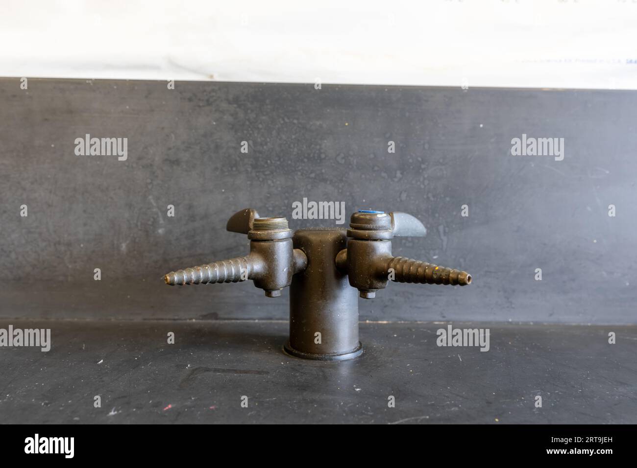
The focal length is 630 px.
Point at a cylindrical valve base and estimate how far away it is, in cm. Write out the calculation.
Pixel: (323, 301)
Edges: (319, 228), (325, 360)
Size in pixels = sqrt((325 - 319)^2 + (360 - 228)^2) = 132 px
True size: about 8.7 cm
Distance = focal length * true size / size in pixels = 630 * 8.7 / 132 = 41.5 cm
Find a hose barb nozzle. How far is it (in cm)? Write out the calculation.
Pixel: (212, 272)
Edges: (163, 279), (252, 267)
Size in pixels = sqrt((252 - 163)^2 + (279 - 267)^2) = 90 px
True size: about 5.3 cm
Distance = focal length * true size / size in pixels = 630 * 5.3 / 90 = 37.1 cm
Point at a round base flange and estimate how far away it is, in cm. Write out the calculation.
Pixel: (323, 356)
Edges: (283, 351), (360, 355)
Size in pixels = sqrt((360 - 283)^2 + (355 - 351)^2) = 77 px
True size: about 5.1 cm
Distance = focal length * true size / size in pixels = 630 * 5.1 / 77 = 41.7 cm
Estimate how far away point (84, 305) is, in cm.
51.3
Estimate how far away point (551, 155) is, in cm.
50.7
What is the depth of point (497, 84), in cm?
50.6
